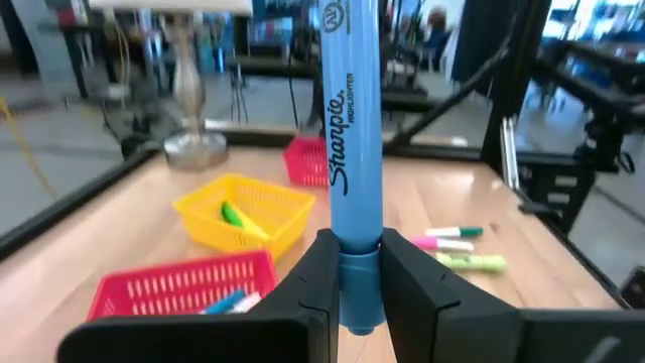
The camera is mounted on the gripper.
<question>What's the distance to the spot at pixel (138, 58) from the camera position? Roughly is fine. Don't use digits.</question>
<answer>Three thousand six hundred forty-eight millimetres.</answer>
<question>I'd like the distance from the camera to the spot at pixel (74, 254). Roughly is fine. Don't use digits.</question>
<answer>Four hundred eight millimetres.</answer>
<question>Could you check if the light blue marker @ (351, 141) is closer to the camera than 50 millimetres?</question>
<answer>No.</answer>
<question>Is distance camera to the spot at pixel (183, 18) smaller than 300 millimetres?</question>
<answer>No.</answer>
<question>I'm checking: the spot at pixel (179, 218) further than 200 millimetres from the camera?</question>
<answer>Yes.</answer>
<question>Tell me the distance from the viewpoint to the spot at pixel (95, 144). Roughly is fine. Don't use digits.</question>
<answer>Two thousand eight hundred ninety-five millimetres.</answer>
